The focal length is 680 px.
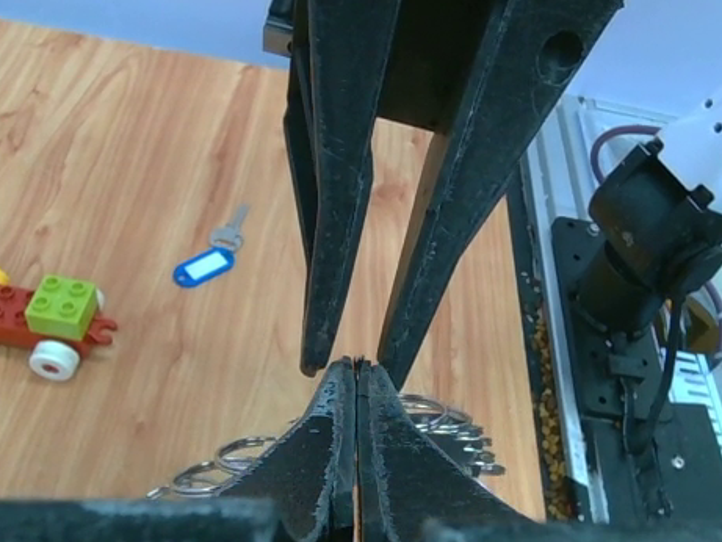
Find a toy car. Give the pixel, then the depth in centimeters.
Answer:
[18, 315], 41.8 centimeters

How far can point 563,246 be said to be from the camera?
582 millimetres

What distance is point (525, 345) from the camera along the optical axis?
52.5cm

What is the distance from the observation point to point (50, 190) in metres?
0.531

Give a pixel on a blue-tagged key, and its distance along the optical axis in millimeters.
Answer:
(204, 267), 505 millimeters

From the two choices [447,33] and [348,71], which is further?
[447,33]

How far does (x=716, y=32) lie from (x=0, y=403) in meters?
0.729

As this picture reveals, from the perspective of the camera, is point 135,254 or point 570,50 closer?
point 570,50

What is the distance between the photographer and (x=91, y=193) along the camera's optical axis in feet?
1.758

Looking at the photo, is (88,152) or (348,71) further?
(88,152)

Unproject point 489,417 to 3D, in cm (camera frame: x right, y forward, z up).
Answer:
(8.9, 46.8, -10.2)

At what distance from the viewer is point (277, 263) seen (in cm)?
52.3

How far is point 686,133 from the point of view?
1.402 ft

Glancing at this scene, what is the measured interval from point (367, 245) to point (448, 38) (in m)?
0.399

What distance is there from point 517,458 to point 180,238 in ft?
0.969

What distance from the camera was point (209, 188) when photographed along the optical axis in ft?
1.847

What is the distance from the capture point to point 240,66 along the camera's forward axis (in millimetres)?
683

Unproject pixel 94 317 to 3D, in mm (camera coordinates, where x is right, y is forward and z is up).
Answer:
(-171, 434, -30)

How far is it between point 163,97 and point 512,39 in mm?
559
